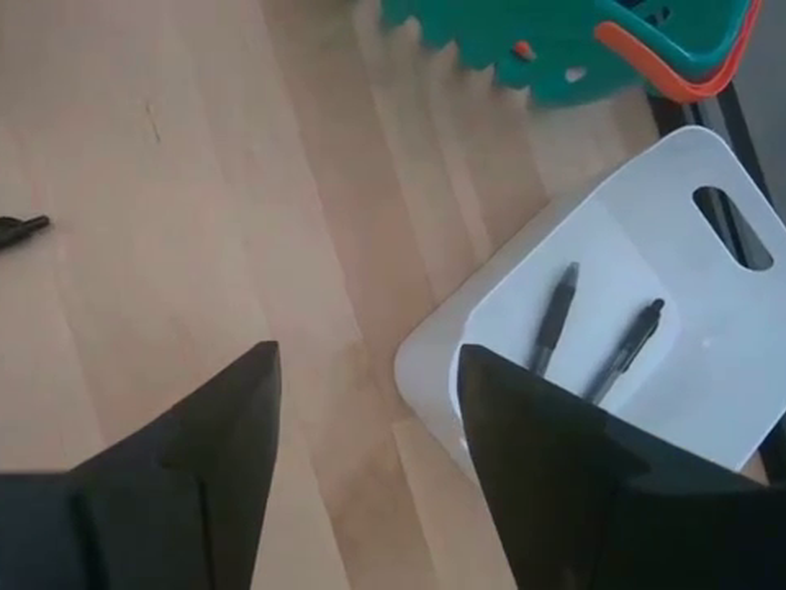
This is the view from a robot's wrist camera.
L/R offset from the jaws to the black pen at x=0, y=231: left: 15.9 centimeters
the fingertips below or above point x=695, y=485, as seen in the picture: above
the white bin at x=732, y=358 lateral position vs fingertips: right: 22.1 centimeters
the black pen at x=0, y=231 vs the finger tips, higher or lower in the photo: higher
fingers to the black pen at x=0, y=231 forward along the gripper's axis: 14.4 centimeters
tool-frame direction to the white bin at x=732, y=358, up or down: down
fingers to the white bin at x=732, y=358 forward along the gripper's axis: 16.8 centimeters
